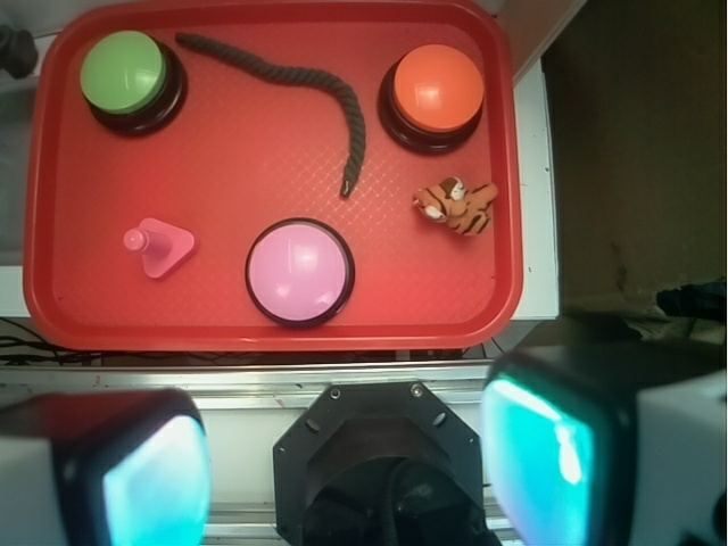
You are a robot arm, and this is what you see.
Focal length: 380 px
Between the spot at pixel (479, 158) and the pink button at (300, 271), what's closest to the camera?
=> The pink button at (300, 271)
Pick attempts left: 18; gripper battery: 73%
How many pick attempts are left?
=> There are 18 pick attempts left.
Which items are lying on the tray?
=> The tray holds three domed push buttons, a piece of dark rope, a small striped tiger figure and a pink triangular piece with a knob.
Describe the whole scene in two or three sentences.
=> A red tray with rounded corners sits on a pale surface, holding green, orange and pink domed buttons, a dark twisted rope, a toy tiger and a pink triangular piece with a knob. Below the tray are metal rails and a black mounting plate. Two blurry gripper fingers with glowing blue-green pads reach in from the bottom of the view.
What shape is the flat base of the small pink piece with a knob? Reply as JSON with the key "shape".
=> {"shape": "triangle"}
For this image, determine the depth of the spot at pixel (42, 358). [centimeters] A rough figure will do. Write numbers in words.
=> Twenty-nine centimetres
